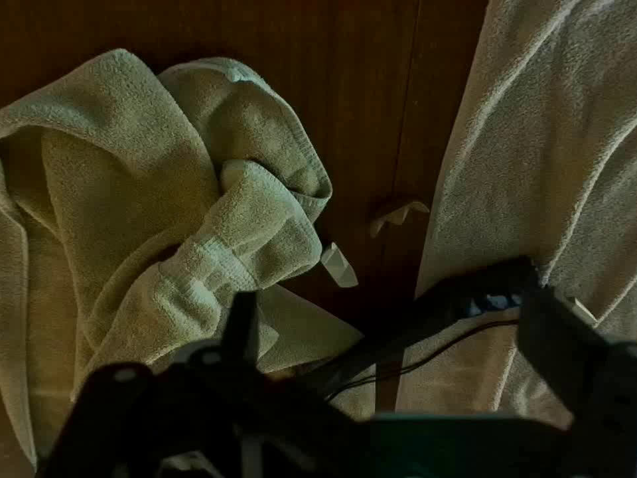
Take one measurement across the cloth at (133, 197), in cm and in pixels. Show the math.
Physical span ≈ 28.9 cm
Endpoints: (85, 63), (185, 343)
Span in the image = √((185 − 85)² + (343 − 63)²) = 297 px
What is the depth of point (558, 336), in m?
0.136
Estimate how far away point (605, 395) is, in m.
0.093
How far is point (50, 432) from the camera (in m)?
0.806
